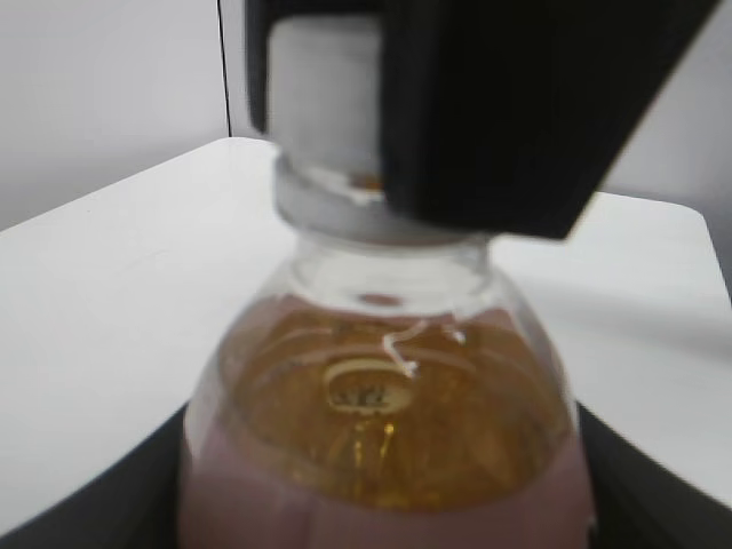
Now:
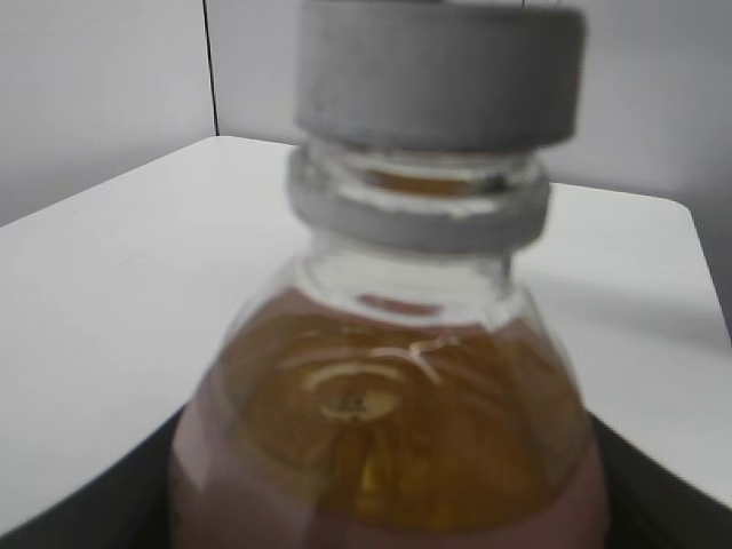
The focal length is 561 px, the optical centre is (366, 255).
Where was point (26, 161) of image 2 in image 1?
[40, 160]
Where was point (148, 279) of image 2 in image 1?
[157, 280]
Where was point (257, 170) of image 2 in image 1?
[268, 172]
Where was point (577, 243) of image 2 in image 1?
[589, 250]
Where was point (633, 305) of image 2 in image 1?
[645, 315]
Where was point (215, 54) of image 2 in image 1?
[228, 55]
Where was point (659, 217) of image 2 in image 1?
[673, 225]
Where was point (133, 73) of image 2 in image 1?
[146, 74]
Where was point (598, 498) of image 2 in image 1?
on the gripper
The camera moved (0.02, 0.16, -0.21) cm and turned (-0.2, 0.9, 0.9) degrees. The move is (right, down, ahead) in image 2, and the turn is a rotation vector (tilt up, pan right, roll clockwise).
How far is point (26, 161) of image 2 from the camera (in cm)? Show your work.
In image 1: (40, 160)
Lens distortion: small
Without the rotation = (40, 160) rotated by (0.2, -0.9, -0.9) degrees = (26, 162)
Shift in y = 162 - 161 = 1 px, too small to triangulate
Depth by eye ≈ 56.2 cm
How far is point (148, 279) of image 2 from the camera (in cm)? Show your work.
In image 1: (157, 280)
Lens distortion: small
Without the rotation = (157, 280) rotated by (0.2, -0.9, -0.9) degrees = (147, 282)
Shift in y = 282 - 279 = 3 px, too small to triangulate
Depth by eye ≈ 40.2 cm
